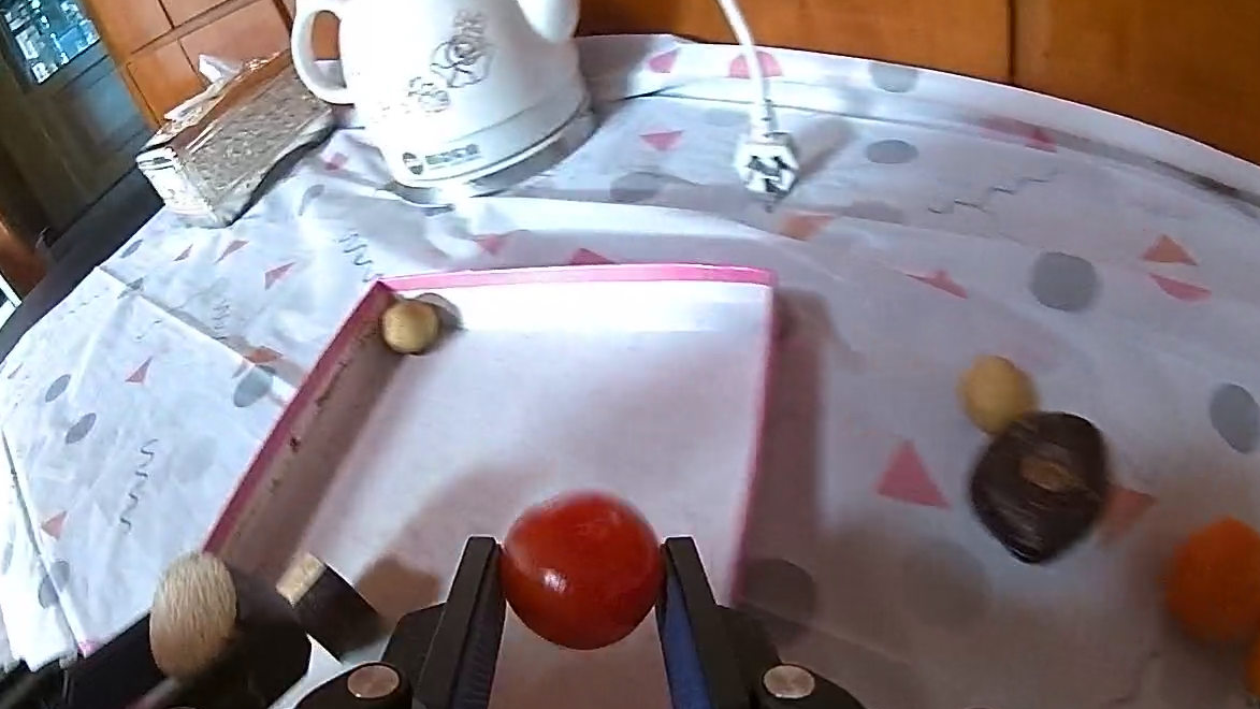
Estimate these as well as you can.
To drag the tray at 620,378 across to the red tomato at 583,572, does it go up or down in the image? down
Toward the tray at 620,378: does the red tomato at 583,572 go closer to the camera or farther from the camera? farther
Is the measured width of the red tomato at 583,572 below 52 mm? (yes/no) Yes
